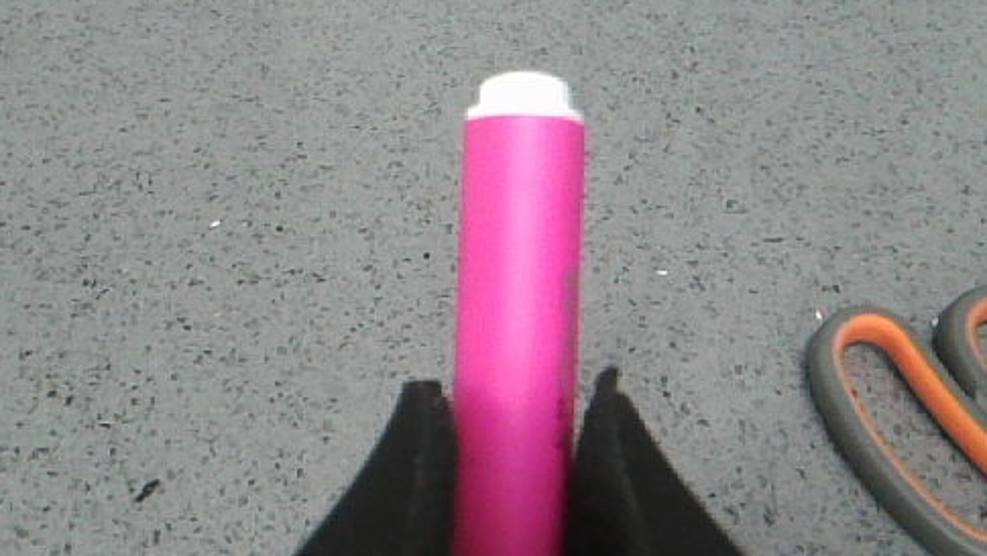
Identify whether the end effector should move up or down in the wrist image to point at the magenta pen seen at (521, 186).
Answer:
up
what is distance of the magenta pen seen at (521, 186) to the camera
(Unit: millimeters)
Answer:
106
